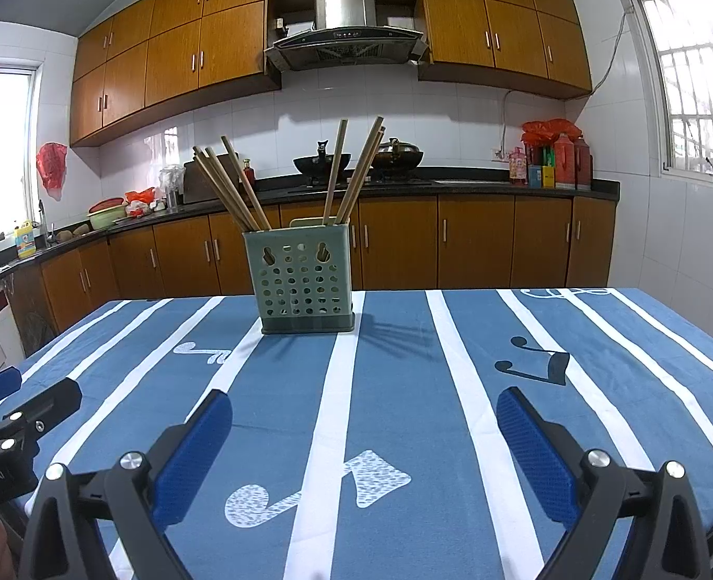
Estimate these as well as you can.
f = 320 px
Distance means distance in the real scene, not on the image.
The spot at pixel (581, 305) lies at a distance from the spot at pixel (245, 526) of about 58 cm.
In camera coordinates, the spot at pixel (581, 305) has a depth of 46 cm.
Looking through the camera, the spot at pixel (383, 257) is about 158 cm away.
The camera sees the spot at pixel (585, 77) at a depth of 134 cm.
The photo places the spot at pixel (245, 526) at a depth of 16 cm.
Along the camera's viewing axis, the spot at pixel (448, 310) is 48 cm out.
